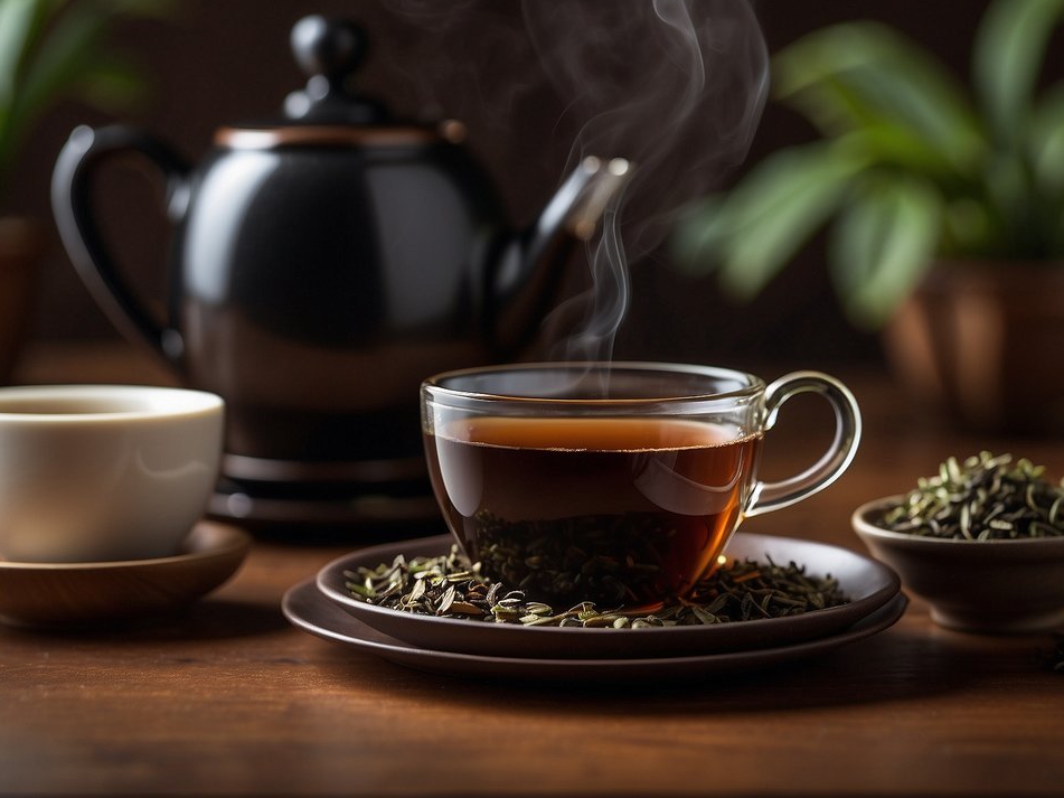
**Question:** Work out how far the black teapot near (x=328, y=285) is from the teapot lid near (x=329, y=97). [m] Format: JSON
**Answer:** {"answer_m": 0.077}

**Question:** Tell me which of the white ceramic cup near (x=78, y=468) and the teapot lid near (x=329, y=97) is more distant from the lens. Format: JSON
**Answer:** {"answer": "teapot lid"}

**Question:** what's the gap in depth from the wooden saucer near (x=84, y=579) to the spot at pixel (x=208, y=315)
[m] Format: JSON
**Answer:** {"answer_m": 0.130}

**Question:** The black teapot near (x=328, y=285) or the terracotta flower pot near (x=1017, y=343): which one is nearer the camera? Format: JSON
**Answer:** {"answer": "black teapot"}

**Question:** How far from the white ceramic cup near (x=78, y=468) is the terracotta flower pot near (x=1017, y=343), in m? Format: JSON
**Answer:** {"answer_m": 0.490}

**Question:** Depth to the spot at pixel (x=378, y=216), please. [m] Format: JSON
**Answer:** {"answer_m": 0.798}

